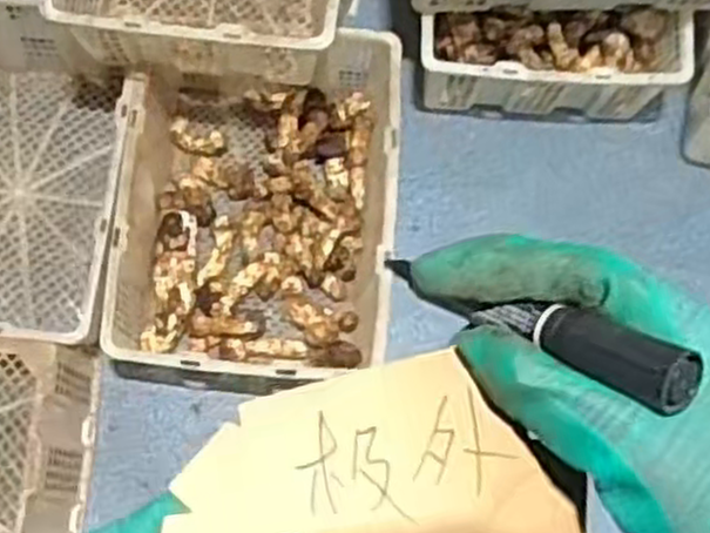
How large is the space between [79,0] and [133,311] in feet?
1.318

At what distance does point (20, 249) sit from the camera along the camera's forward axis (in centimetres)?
123.0

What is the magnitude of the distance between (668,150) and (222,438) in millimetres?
1169

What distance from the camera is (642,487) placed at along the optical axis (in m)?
0.279

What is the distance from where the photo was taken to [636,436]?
0.923ft

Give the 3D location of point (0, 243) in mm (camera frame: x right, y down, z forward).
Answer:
(-503, -32, 1228)

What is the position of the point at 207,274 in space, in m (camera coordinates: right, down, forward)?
(-0.208, 0.011, 1.229)

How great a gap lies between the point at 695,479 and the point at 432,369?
90 mm

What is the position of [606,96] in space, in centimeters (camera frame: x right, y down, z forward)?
(34.6, -23.8, 131.4)

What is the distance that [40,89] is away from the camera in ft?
4.219

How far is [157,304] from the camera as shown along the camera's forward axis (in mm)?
1188

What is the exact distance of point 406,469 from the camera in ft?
1.019

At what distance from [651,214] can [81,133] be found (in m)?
0.828

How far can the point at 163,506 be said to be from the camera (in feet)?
1.002

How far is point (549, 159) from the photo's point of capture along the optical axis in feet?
4.425

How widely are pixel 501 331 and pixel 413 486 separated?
60 millimetres

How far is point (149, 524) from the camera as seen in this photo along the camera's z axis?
0.993ft
